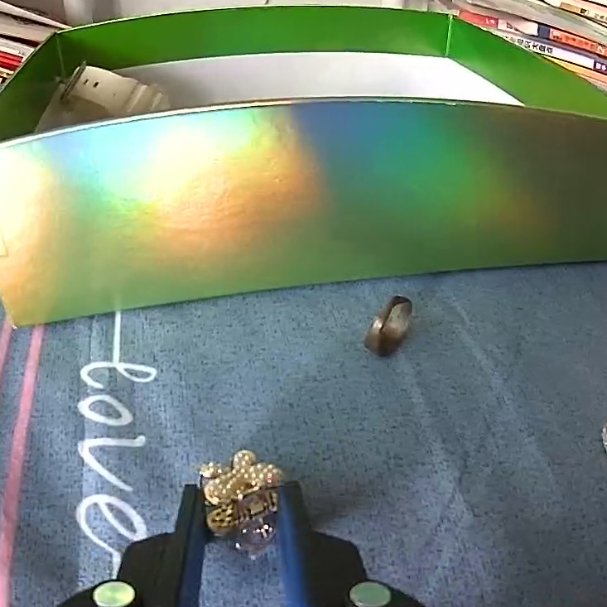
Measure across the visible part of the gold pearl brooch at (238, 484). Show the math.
Physical size: about 2.4 cm
Opposite edges: (229, 540), (245, 449)
Size in the image = sqrt((245 - 229)^2 + (540 - 449)^2) = 92 px
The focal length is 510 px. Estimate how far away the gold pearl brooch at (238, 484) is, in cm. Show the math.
Depth = focal length * physical size / size in the image = 510 * 2.4 / 92 = 13.3 cm
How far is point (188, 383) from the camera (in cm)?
15.9
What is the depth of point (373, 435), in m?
0.144
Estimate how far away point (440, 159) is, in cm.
14.7
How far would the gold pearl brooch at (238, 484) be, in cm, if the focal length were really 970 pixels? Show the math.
Depth = focal length * physical size / size in the image = 970 * 2.4 / 92 = 25.3 cm
